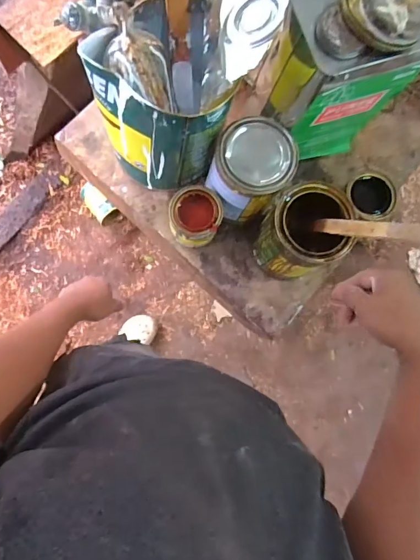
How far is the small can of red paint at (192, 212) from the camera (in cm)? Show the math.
Opposite edges: (195, 185), (195, 247)
Physical size ≈ 9.1 cm
Apparent size = 247 − 185 = 62 px
Focal length ≈ 400 px
Distance from the camera = focal length × physical size ÷ apparent size = 400 × 9.1 ÷ 62 = 58.7 cm
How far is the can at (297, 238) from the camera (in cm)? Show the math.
Opposite edges: (254, 242), (355, 242)
Physical size ≈ 14.1 cm
Apparent size = 355 − 254 = 101 px
Distance from the camera = focal length × physical size ÷ apparent size = 400 × 14.1 ÷ 101 = 55.8 cm
